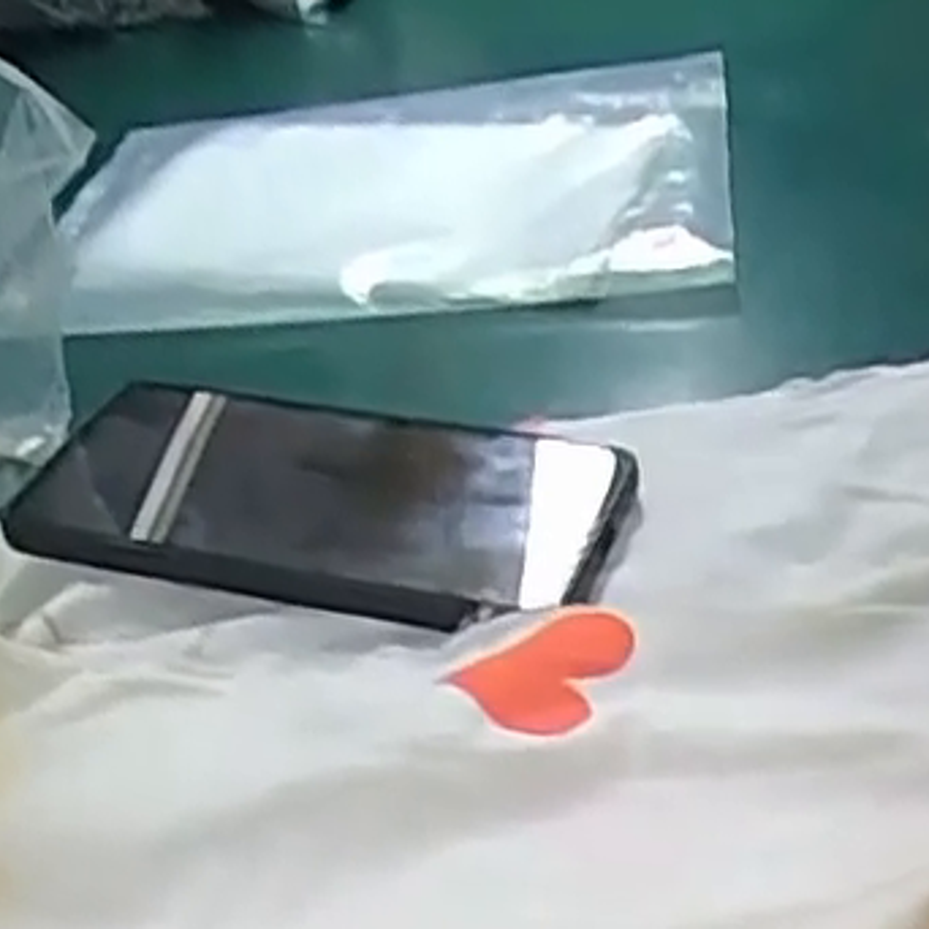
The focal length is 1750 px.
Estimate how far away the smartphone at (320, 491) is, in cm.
47.7
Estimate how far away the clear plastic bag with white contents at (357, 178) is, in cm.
66.6
